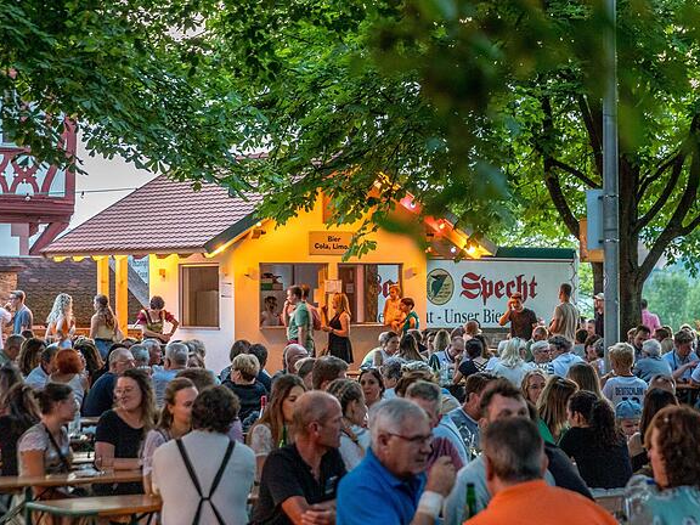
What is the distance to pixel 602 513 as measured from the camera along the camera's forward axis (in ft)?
16.2

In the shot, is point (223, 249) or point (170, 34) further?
point (223, 249)

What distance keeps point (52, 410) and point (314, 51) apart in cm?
1240

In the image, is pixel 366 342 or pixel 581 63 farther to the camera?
pixel 366 342

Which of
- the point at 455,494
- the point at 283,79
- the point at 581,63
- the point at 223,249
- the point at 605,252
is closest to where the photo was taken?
the point at 581,63

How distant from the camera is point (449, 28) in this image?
9.97 ft

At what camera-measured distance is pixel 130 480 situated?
939 centimetres

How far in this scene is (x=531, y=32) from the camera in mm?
3126

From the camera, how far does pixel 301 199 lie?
16145 mm

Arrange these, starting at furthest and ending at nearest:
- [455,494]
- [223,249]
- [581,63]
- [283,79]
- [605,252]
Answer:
[223,249] > [283,79] > [605,252] > [455,494] > [581,63]

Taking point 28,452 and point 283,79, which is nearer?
point 28,452

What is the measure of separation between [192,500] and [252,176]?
923 centimetres

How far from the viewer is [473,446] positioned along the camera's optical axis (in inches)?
373

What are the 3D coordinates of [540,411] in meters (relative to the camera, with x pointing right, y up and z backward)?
(1.32, -1.03, -9.91)

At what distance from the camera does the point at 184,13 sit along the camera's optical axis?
1487cm

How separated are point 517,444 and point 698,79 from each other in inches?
69.5

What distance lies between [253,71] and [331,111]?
3.58ft

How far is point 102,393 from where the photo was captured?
526 inches

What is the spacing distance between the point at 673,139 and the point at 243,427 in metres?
8.41

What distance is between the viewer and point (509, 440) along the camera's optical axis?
4957 mm

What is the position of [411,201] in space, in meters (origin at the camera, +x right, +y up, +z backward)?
(0.14, 0.14, -3.20)

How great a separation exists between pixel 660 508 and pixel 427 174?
8.89 ft

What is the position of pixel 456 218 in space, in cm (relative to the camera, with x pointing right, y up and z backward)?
(25, 11, -339)
